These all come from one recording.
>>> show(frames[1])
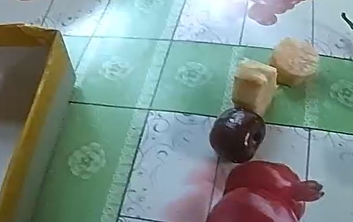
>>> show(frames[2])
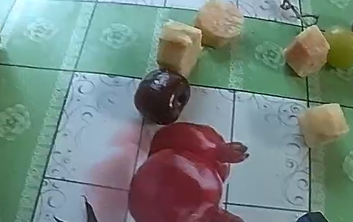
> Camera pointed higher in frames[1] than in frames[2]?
yes
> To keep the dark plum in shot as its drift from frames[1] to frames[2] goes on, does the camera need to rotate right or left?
left
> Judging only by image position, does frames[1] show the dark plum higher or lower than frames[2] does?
lower
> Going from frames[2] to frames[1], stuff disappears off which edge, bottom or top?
bottom
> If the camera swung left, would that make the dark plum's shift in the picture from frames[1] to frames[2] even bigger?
no
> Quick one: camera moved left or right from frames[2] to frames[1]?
left
